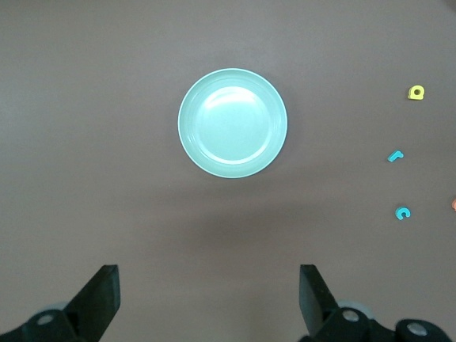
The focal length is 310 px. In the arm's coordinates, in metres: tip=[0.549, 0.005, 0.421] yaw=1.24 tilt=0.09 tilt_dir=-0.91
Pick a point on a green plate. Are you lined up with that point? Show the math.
Green plate: pixel (233, 115)
Where the gripper would land: (235, 152)
Offset right in the image ≈ -0.004 m
Offset up in the image ≈ 0.066 m
Image right, in the arm's axes = (cos(yaw), sin(yaw)) = (cos(1.24), sin(1.24)) = (0.325, 0.946)
Image up, in the arm's axes = (-sin(yaw), cos(yaw)) = (-0.946, 0.325)
Move = offset right · image right + offset up · image up = -0.004 · (0.325, 0.946) + 0.066 · (-0.946, 0.325) = (-0.064, 0.018) m
Target = tip + move = (0.549, 0.005) + (-0.064, 0.018) = (0.485, 0.023) m
Length of the move = √((-0.064)² + 0.018²) = 0.066 m
Lined up (within 0.02 m)? 0.066 ≥ 0.02, so no
